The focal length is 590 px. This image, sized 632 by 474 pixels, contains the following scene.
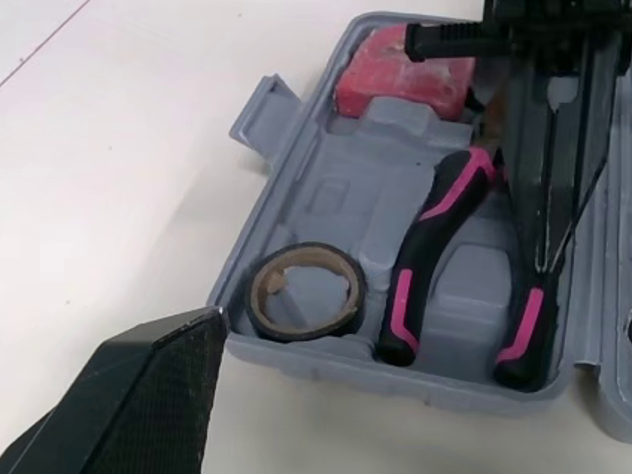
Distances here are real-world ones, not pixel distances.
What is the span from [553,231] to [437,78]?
0.12 meters

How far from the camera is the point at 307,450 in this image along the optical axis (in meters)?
0.18

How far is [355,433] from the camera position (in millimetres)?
181

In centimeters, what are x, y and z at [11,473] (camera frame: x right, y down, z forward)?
(-3.1, 2.4, 6.0)

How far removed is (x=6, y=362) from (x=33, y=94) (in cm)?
17.6

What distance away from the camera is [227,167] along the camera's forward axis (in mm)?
275

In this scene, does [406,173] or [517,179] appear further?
[406,173]

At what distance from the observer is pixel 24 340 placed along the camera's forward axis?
0.23 m

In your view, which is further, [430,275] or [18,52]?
[18,52]

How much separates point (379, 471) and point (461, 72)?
0.600ft

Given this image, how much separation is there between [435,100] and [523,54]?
85 millimetres

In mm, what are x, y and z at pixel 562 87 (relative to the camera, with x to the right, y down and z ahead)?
(75, -46, 175)

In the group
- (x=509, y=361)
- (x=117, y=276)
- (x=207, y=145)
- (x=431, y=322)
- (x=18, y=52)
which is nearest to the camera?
(x=509, y=361)

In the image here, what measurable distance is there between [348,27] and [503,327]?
18.8 cm

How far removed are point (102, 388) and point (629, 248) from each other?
197mm

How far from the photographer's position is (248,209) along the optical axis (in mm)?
255

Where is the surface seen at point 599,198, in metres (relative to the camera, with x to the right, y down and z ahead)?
(0.108, -0.015, 0.214)

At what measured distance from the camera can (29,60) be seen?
0.37 metres

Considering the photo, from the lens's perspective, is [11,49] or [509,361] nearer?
[509,361]

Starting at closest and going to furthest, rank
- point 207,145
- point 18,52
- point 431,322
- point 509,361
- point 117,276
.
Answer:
point 509,361
point 431,322
point 117,276
point 207,145
point 18,52

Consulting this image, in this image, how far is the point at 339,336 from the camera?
0.20 m

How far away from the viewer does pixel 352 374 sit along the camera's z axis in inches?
7.16

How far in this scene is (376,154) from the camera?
0.847 feet
